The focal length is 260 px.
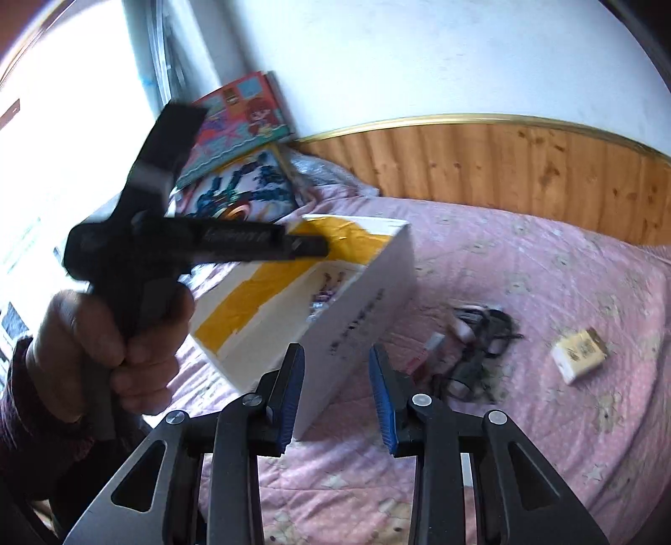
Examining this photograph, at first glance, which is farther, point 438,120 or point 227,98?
point 227,98

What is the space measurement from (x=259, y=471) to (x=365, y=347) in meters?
0.212

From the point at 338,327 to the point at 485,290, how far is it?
9.83 inches

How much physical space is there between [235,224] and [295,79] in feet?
2.844

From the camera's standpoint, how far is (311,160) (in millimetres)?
810

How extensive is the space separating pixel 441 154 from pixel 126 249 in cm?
65.6

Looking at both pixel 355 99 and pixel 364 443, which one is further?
pixel 355 99

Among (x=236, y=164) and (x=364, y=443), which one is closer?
(x=364, y=443)

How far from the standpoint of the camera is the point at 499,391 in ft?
0.767

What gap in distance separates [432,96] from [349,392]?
0.632 meters

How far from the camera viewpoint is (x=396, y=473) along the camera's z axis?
8.10 inches

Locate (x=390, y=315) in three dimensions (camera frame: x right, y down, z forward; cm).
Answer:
(7.9, 4.6, 36.3)

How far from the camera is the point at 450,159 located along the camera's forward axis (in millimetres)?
538

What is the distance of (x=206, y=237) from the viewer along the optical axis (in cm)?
10.5

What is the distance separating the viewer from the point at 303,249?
178 millimetres

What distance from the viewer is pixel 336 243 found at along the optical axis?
0.478 m

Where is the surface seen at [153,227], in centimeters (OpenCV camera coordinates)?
(-7.9, -2.5, 9.0)

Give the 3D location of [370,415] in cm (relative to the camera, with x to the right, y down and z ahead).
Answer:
(4.1, 15.3, 27.0)

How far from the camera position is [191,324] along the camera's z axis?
36.3 centimetres

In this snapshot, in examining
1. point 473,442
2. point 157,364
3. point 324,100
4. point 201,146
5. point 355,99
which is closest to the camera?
point 473,442

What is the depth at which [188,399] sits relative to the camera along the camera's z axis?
35.7 cm

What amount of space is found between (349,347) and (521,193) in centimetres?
52.2

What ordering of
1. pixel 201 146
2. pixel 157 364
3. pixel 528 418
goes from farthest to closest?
pixel 201 146
pixel 528 418
pixel 157 364
